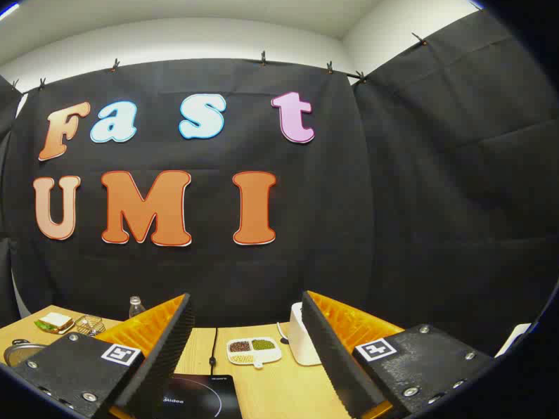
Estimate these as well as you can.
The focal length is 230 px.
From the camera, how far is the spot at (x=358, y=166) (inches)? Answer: about 40.9 in
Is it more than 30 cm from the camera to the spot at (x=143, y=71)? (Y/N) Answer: Y
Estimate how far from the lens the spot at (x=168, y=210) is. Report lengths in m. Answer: about 0.778 m
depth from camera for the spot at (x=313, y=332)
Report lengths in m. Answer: about 0.118 m
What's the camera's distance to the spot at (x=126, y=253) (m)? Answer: about 0.724 m
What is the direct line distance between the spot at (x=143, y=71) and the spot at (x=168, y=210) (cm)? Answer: about 82.0 cm
